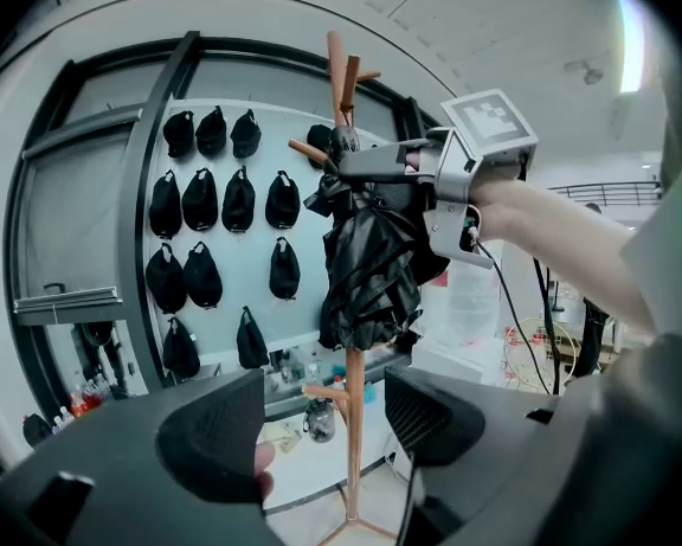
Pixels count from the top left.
farther of pixel <420, 136> and pixel <278, 371>:
Pixel <420, 136>
farther target (pixel <310, 357>, pixel <373, 196>):
Pixel <310, 357>
pixel <374, 429> distance to camera:
70.0 cm
pixel <341, 431> depth estimate:
66.7 cm
measured depth of pixel <325, 280>:
89.1 cm
